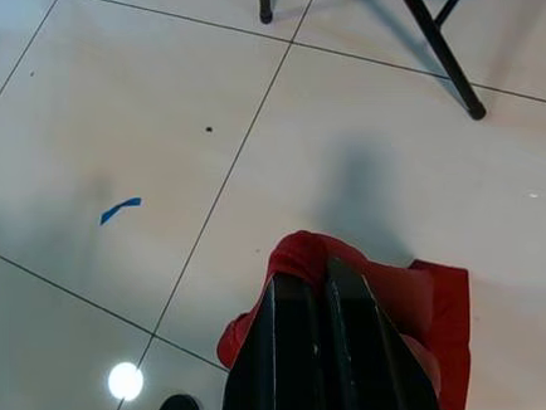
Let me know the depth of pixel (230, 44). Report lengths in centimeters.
roughly 94 cm
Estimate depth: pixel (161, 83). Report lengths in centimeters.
roughly 95 cm
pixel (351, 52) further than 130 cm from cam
no
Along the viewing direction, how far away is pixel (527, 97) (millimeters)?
roughly 766 mm
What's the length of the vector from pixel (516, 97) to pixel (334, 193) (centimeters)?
roughly 31 cm
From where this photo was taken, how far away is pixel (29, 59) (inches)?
roughly 41 in
